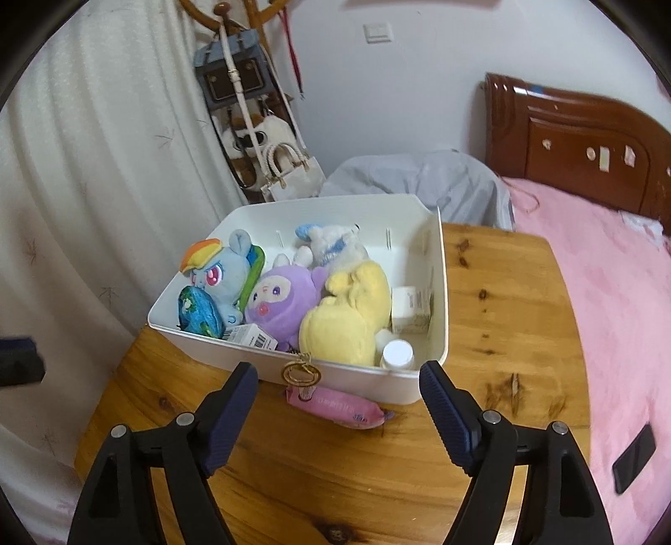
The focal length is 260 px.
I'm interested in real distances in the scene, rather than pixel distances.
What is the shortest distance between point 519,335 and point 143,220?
0.666m

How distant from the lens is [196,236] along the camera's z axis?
53.7 cm

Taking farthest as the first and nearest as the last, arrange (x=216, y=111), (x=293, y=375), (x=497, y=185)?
(x=216, y=111) > (x=497, y=185) > (x=293, y=375)

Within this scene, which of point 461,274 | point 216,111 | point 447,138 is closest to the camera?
point 461,274

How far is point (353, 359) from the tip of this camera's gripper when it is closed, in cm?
6.8

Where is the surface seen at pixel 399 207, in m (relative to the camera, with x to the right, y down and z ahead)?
(0.079, -0.115, 0.320)

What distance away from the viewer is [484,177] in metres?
0.495

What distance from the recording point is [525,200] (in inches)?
22.22

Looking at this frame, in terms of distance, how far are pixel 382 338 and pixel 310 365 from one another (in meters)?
0.115

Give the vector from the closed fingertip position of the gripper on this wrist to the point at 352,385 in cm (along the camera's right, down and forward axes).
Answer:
(0.9, 3.2, 6.1)

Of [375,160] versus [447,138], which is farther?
[447,138]

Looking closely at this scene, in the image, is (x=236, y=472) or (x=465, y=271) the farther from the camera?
(x=465, y=271)

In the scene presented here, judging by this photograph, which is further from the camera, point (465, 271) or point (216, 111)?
point (216, 111)

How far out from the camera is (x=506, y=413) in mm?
185

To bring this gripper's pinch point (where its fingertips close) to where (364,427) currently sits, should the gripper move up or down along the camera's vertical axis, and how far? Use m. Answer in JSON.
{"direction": "down", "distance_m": 0.068}

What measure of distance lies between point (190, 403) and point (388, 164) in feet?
2.362

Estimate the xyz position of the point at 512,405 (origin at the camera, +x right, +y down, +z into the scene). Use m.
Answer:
(0.163, 0.103, 0.188)

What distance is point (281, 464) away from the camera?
7.73 inches

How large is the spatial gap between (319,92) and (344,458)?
3.488 ft

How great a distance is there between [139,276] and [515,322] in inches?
24.91

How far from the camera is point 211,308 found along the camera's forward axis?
0.241 metres

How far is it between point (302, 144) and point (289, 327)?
650 millimetres

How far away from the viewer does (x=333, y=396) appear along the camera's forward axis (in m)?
0.194

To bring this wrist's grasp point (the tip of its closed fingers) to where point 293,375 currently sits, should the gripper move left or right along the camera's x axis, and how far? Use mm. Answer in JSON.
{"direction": "left", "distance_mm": 35}

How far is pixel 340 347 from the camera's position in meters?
0.193

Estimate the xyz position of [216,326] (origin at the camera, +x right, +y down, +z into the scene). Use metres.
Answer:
(-0.125, 0.031, 0.242)

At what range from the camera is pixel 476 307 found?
0.274m
